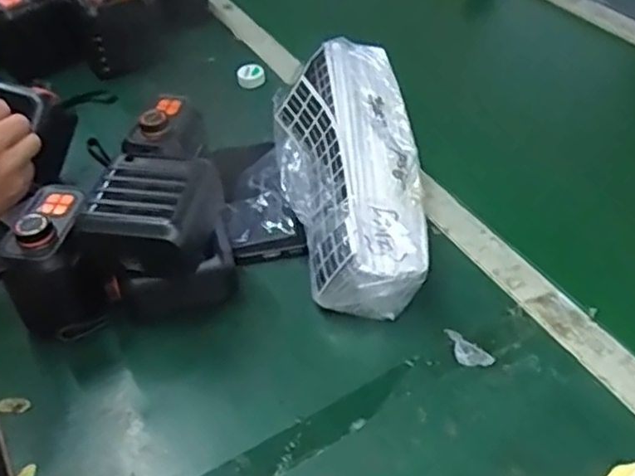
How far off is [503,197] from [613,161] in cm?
17.4

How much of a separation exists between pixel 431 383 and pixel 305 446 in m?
0.104

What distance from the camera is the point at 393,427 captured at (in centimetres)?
46.3

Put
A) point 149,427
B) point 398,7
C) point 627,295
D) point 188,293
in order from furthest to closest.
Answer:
point 398,7, point 627,295, point 188,293, point 149,427

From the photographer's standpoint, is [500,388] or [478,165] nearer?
[500,388]

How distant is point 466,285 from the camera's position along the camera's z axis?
55.7cm

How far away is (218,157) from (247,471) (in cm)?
33.5

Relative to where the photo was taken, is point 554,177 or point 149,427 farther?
point 554,177

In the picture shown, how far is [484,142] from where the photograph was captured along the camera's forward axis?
1083 millimetres

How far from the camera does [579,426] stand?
461 mm

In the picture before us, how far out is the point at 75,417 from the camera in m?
0.473

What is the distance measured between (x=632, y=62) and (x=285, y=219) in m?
0.628

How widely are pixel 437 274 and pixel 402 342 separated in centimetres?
7.5

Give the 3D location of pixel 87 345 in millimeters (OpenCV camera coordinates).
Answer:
(-174, 81, 499)

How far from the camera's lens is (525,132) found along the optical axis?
3.448ft

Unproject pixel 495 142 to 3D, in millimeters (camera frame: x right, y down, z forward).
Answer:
(290, -156, 1072)

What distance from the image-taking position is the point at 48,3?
2.482 ft

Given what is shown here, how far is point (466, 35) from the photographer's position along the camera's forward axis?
1.076 meters

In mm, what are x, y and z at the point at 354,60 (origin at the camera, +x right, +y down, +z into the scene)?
(41, -198, 735)

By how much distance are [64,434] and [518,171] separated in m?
0.820

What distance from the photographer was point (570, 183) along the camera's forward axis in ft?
3.371

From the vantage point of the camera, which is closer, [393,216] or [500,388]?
[500,388]

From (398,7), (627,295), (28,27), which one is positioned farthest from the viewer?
(398,7)
